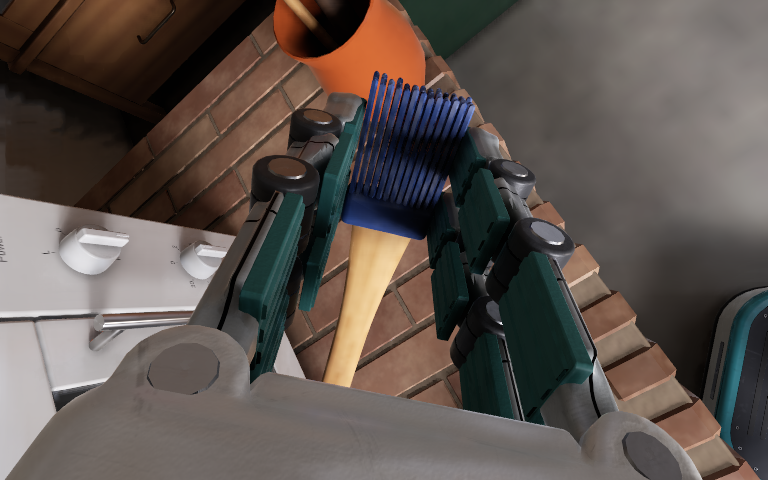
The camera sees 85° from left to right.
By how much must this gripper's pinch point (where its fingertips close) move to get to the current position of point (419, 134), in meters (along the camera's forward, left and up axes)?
(-0.003, -0.008, 0.021)

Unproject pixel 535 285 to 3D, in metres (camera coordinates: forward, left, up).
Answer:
(0.088, -0.032, -0.010)

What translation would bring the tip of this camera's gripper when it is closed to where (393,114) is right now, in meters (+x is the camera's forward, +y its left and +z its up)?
(-0.006, 0.002, 0.026)

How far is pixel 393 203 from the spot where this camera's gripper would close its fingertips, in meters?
0.015

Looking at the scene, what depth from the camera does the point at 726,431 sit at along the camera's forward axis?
0.944 m

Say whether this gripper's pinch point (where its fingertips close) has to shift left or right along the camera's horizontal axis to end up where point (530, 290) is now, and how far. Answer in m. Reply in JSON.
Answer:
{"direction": "right", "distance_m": 0.026}

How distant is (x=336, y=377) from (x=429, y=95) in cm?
15.8

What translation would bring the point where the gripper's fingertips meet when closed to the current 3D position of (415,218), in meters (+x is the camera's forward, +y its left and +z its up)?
(0.017, -0.008, -0.007)

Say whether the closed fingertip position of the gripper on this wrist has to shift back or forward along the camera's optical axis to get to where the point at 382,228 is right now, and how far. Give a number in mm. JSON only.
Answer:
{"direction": "forward", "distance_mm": 21}

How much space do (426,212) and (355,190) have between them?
0.029 metres

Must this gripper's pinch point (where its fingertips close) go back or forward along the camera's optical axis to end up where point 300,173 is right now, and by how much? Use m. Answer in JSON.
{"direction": "back", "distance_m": 0.055}

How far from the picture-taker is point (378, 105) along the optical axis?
5.51 inches

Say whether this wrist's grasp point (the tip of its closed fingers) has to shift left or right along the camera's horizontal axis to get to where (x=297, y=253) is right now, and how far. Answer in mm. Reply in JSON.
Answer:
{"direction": "left", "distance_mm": 26}

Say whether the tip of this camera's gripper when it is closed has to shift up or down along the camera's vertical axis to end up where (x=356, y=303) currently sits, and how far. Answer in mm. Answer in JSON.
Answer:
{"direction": "down", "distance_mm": 45}

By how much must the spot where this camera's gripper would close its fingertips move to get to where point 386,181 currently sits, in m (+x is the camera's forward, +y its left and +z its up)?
(0.017, 0.004, 0.007)

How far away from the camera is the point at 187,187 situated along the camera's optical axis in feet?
2.141

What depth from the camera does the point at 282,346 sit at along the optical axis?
1.677ft

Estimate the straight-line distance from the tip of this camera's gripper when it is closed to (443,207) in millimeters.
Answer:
21

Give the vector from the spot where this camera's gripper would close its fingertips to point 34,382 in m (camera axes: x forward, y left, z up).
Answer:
(0.127, 0.233, -0.109)

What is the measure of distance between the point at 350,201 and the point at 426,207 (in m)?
0.029
